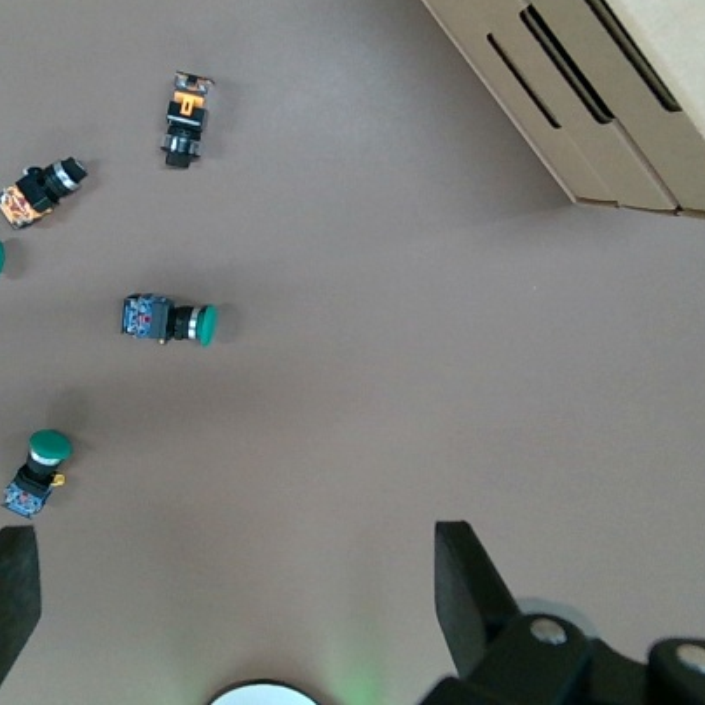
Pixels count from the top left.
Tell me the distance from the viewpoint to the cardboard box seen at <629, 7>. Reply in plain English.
32.4 cm or so.
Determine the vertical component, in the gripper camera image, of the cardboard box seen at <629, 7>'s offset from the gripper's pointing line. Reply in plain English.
Moving 17.6 cm up aligns it.
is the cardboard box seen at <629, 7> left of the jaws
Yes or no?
no
